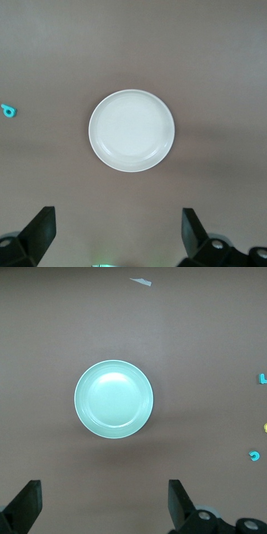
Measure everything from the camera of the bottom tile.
[request] I'd like the distance from the camera to the green plate located at (113,398).
[reply] 55.2 cm
